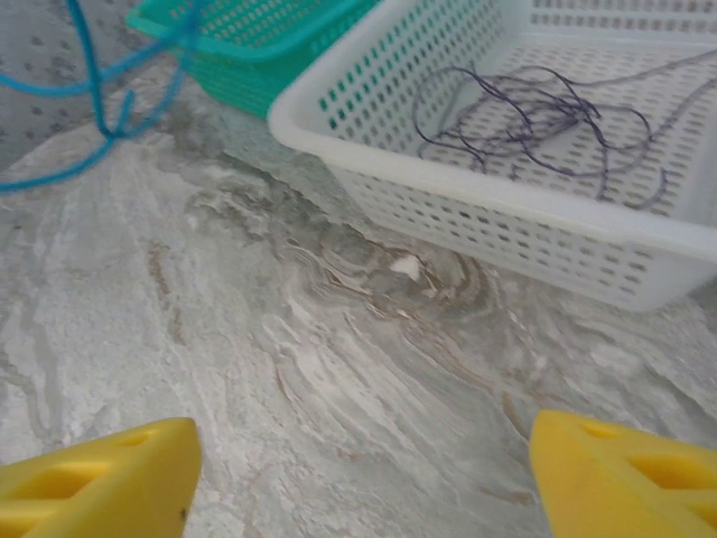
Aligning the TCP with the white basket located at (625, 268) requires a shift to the right.
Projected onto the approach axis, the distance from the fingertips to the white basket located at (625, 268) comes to 11 cm.
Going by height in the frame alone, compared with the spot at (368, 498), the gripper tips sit higher.
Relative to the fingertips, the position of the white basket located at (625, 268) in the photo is higher.
